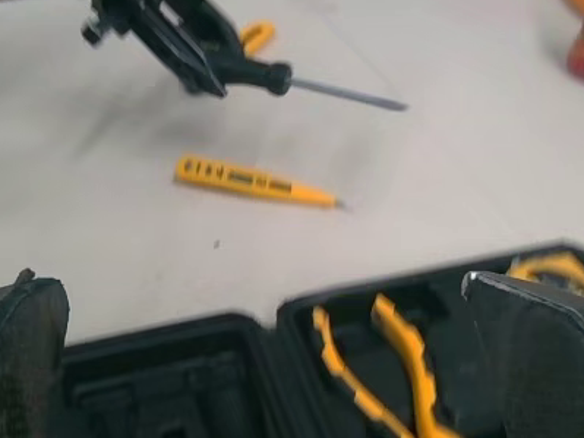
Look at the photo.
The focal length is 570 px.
Guess how far the spot at pixel <60, 299> is from the lens.
=> It's roughly 3.8 in from the lens.
The spot at pixel <567, 44>: more than 56 in from the lens or not?
=> No.
how about the spot at pixel <174, 226>, is it farther than 20 in from the camera
=> No.
farther from camera: the spot at pixel <332, 409> than the spot at pixel <372, 147>?
=> No.
Checking: how far is the spot at pixel <79, 390> from my camera right now?
=> 10.2 in, roughly.
the depth at the spot at pixel <388, 418>?
=> 9.9 in.
How much is the distance from the spot at pixel <567, 44> to the spot at pixel <372, 147>?
=> Straight line: 11.4 in.
